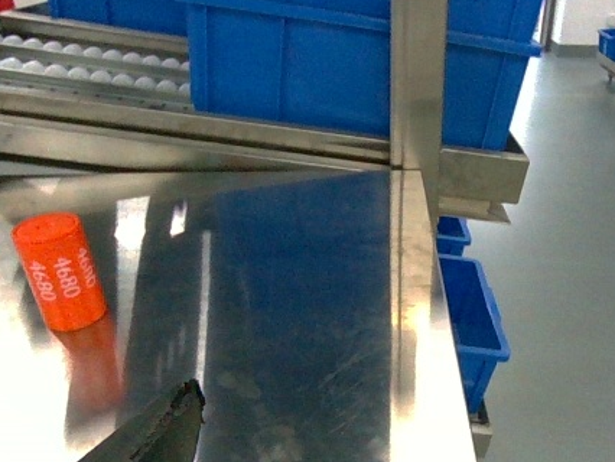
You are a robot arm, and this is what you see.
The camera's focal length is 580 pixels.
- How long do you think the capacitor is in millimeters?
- 95mm
